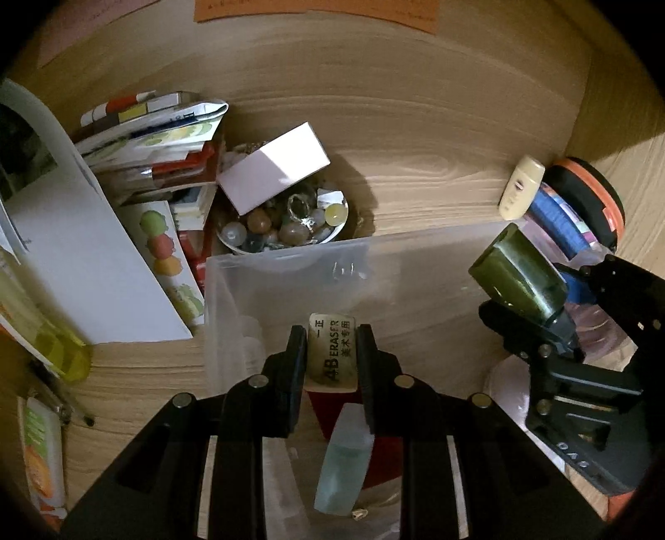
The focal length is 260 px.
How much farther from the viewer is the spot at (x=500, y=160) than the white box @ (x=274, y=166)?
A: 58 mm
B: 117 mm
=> B: 117 mm
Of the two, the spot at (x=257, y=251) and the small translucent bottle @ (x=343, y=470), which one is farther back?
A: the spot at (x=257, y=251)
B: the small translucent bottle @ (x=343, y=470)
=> A: the spot at (x=257, y=251)
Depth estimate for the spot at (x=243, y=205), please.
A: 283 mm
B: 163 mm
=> B: 163 mm
